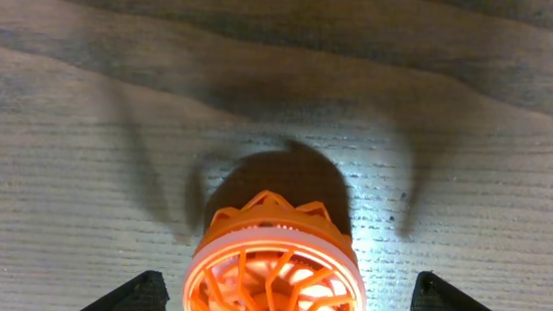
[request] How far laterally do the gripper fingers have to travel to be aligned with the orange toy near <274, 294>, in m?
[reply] About 0.001 m to the left, I think.
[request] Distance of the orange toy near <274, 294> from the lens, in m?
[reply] Looks like 0.083 m.
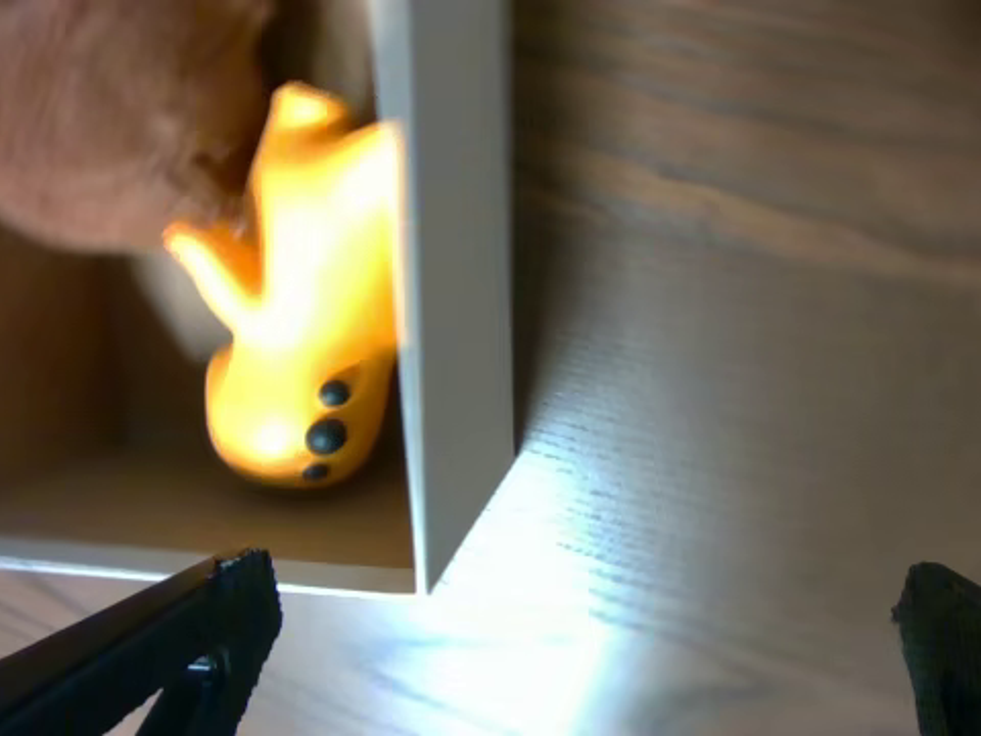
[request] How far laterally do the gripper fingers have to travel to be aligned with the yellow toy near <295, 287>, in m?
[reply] About 0.090 m to the left, I think.
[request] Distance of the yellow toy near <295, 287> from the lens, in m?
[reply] Looks like 0.206 m.
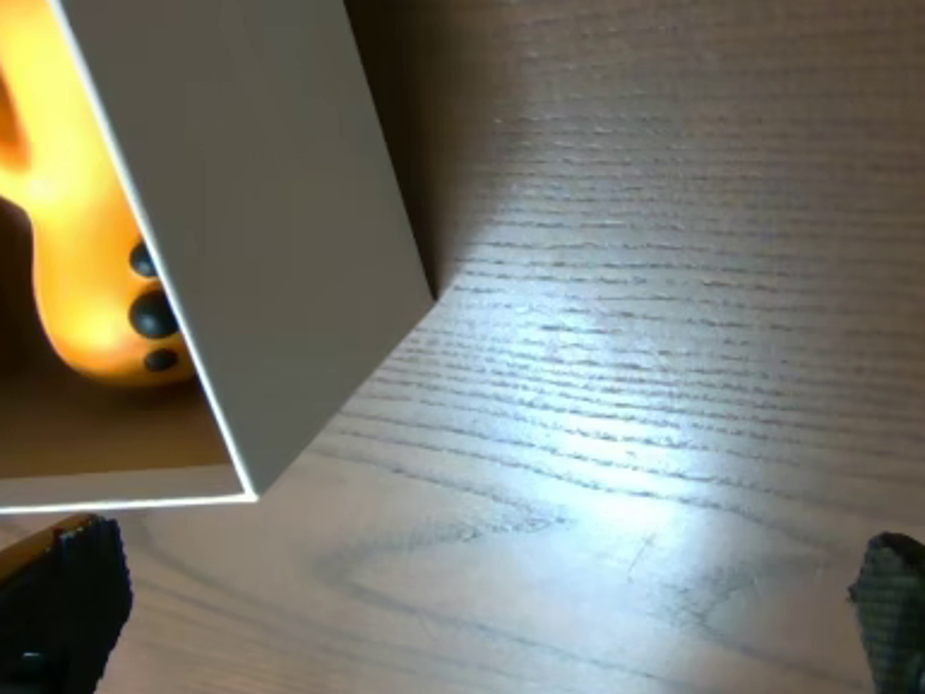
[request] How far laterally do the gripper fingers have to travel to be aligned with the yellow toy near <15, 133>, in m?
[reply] About 0.117 m to the left, I think.
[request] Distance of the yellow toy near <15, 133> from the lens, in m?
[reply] Looks like 0.192 m.
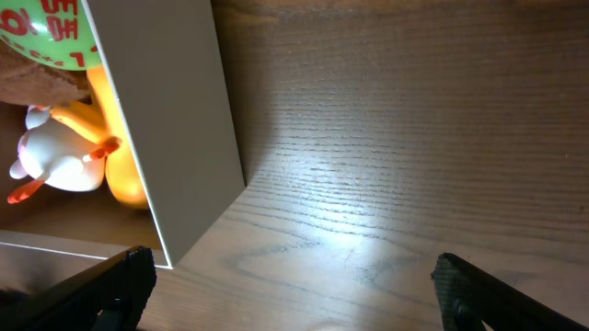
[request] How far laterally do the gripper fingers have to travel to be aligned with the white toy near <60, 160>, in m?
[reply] About 0.154 m to the left, I think.
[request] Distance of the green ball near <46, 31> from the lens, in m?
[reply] Looks like 0.146 m.
